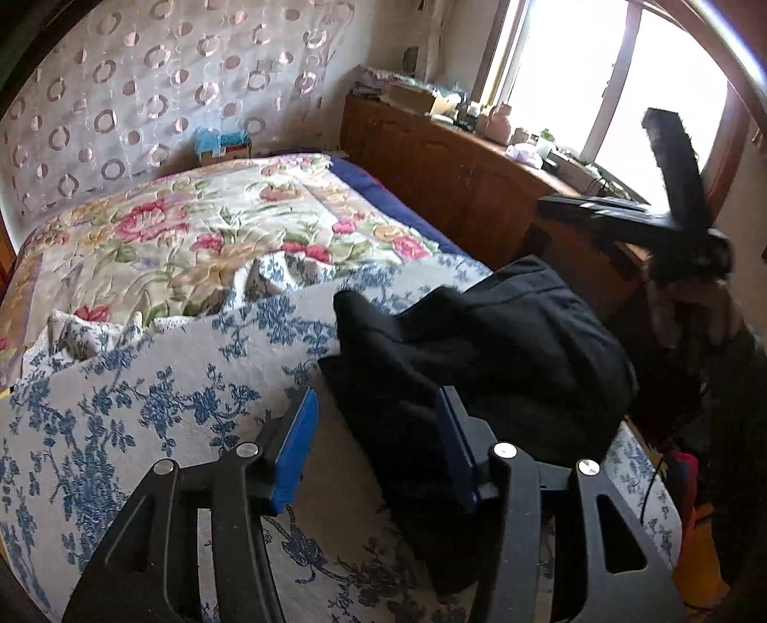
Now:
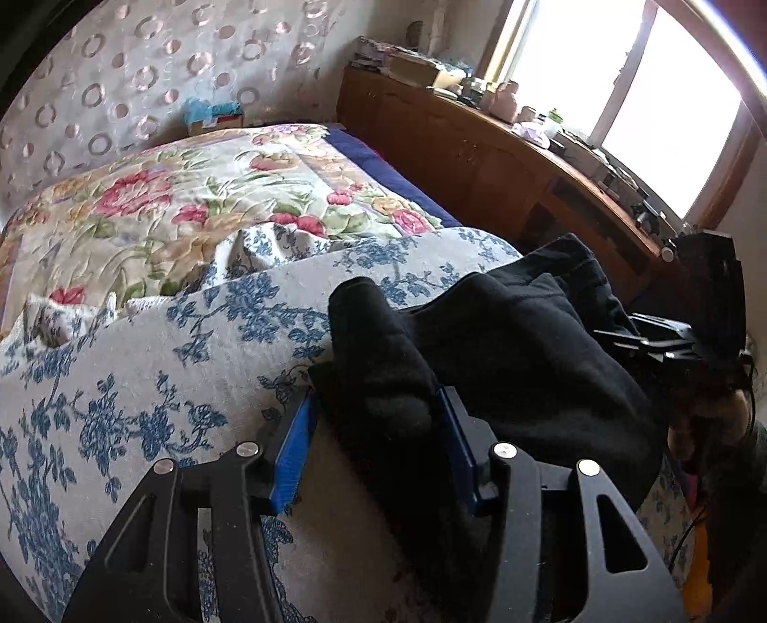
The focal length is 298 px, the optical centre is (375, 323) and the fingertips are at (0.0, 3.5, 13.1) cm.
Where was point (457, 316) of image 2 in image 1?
[430, 321]
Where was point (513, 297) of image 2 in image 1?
[472, 304]
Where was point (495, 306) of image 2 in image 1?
[460, 311]
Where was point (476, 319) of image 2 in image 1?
[446, 323]
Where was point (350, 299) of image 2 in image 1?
[341, 309]
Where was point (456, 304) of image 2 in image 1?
[428, 311]
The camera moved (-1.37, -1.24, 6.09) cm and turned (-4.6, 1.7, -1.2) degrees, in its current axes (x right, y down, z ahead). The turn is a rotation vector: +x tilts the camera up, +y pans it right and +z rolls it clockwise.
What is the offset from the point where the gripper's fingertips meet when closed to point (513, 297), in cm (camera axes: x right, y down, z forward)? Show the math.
Same point in image 1: (472, 304)
Lens distortion: too large to triangulate
Depth by eye ≈ 14.7 cm
Right of the camera ≈ 7.4 cm
Down from the camera ≈ -1.4 cm
From the fingertips = (right, down, depth) - fingertips = (7.4, -1.4, 14.7) - (0.0, 3.5, 13.1) = (7.4, -4.9, 1.6) cm
Would the fingertips close on that exact spot? no
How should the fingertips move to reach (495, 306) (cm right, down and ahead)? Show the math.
Same point in image 1: (460, 311)
Lens distortion: too large to triangulate
Depth by eye ≈ 14.8 cm
Right of the camera ≈ 6.3 cm
Down from the camera ≈ -0.9 cm
From the fingertips = (right, down, depth) - fingertips = (6.3, -0.9, 14.8) - (0.0, 3.5, 13.1) = (6.3, -4.4, 1.7) cm
Would the fingertips close on that exact spot? no
